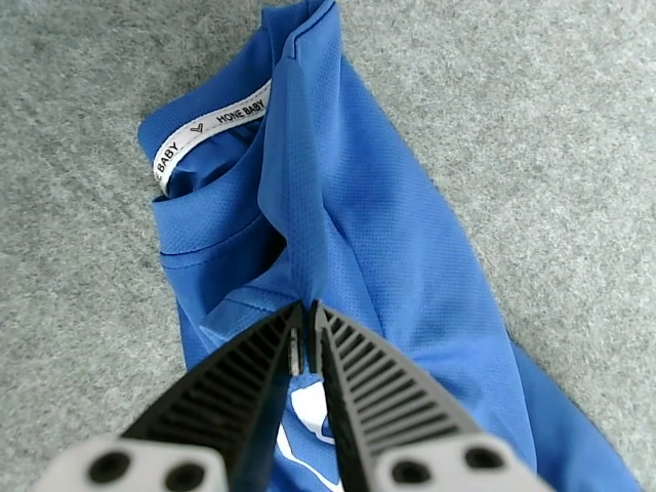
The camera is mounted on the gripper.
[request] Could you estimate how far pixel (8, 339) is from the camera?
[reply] 18.5 centimeters
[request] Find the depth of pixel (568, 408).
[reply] 23.6 centimeters
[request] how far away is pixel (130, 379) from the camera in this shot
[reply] 19.6 centimeters
